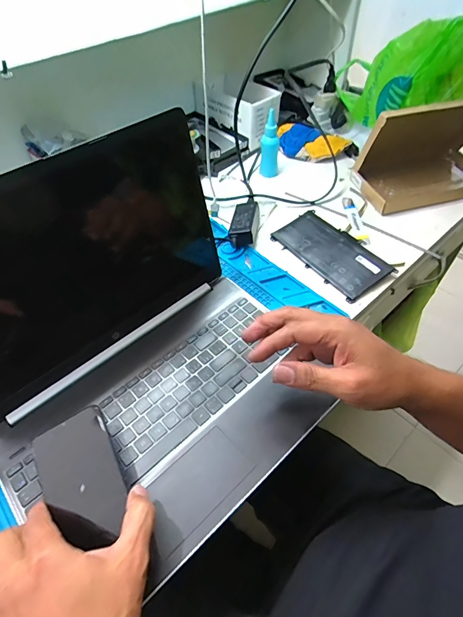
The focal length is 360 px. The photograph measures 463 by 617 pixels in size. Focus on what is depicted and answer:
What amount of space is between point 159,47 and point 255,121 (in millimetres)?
227

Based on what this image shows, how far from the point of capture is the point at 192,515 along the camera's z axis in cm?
34.1

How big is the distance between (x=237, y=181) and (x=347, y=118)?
377mm

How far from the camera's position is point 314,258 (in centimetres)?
56.5

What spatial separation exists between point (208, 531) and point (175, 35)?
2.609ft

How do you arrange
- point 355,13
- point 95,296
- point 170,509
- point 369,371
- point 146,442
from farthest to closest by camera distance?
point 355,13 → point 95,296 → point 146,442 → point 170,509 → point 369,371

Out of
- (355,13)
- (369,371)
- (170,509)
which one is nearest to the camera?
(369,371)

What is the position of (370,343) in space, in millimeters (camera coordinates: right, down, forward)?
(124, 31, 318)

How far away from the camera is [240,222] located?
23.19 inches

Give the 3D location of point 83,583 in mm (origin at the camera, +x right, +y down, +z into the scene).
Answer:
(-102, 190, 247)

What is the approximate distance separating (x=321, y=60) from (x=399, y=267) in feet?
1.84

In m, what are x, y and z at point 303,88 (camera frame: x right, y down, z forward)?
(0.198, -0.602, 0.980)

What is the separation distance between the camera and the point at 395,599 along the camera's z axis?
25.5cm

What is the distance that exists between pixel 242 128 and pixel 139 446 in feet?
2.21

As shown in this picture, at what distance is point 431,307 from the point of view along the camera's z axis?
1.44m

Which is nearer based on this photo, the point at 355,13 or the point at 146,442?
the point at 146,442

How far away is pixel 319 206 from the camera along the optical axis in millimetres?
665

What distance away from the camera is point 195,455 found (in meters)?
0.38

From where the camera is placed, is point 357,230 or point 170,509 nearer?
point 170,509

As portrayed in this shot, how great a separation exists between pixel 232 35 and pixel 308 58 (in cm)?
21.5

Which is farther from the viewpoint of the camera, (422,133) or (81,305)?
(81,305)

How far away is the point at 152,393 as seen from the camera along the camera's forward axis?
16.62 inches

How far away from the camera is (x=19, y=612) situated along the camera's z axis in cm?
23.2
